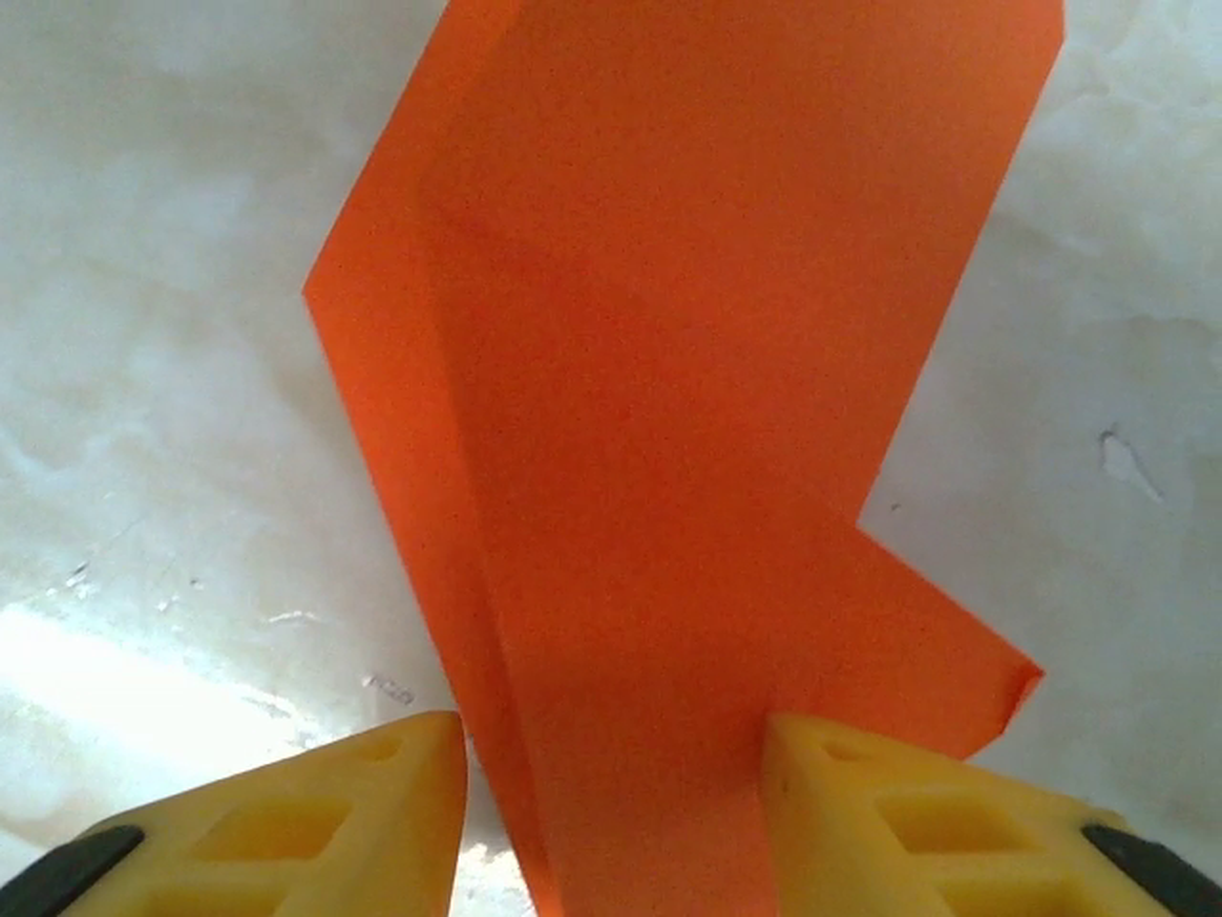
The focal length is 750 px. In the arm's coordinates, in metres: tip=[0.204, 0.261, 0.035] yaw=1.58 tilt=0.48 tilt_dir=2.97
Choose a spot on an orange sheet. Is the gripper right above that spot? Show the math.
Orange sheet: pixel (646, 249)
Going straight down, the gripper lands at: (603, 704)
Offset right in the picture: about 0.009 m
Offset up in the picture: about 0.072 m
Picture right, in the arm's axes = (cos(yaw), sin(yaw)) = (cos(1.58), sin(1.58)) = (-0.009, 1.000)
Picture up, in the arm's axes = (-sin(yaw), cos(yaw)) = (-1.000, -0.009)
Move = offset right * picture right + offset up * picture up = 0.009 * (-0.009, 1.000) + 0.072 * (-1.000, -0.009) = (-0.072, 0.008) m
Goal = tip + move = (0.204, 0.261) + (-0.072, 0.008) = (0.132, 0.269) m
Distance to move = sqrt((-0.072)^2 + 0.008^2) = 0.072 m
Lined up (within 0.02 m)? 0.072 >= 0.02, so no
